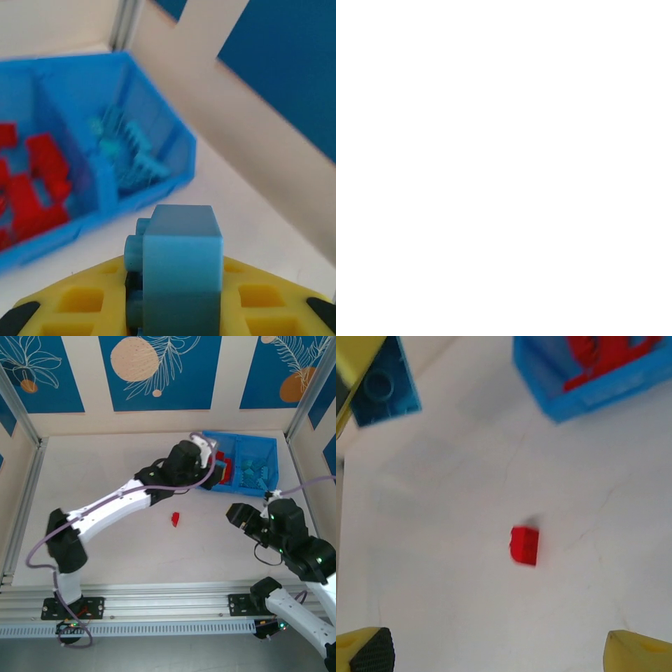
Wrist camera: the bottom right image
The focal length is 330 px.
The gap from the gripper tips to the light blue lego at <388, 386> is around 4.8 inches.
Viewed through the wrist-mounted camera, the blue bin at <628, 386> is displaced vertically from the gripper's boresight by 2.0 inches up.
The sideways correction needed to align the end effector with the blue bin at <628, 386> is 5.3 inches to the right.
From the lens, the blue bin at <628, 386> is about 13.2 inches away.
